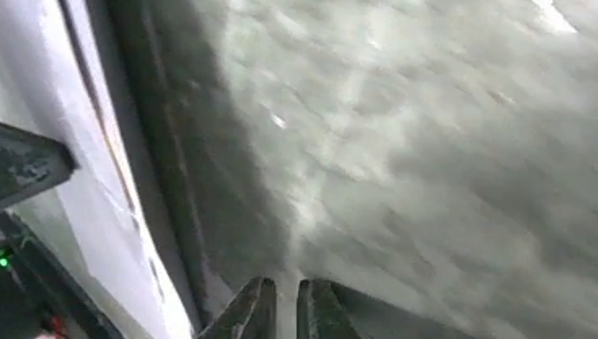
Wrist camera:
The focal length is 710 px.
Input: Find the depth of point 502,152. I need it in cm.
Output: Roughly 9.0 cm
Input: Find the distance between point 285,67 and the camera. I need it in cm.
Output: Roughly 12.1 cm
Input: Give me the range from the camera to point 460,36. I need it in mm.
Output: Roughly 87 mm
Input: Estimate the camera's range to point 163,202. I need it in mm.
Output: Roughly 198 mm
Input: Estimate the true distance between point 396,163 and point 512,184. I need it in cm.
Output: Roughly 2.2 cm
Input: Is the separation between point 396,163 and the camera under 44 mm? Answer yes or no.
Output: No
